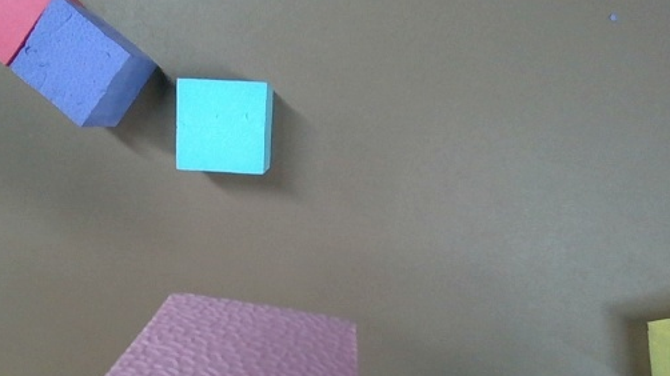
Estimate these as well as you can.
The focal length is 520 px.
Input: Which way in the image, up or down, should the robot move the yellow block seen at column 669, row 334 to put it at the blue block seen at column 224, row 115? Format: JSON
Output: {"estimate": "up"}
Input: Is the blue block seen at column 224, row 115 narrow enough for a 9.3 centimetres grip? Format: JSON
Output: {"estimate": true}
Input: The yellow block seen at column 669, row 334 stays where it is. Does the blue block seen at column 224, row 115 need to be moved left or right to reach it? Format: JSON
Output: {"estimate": "right"}
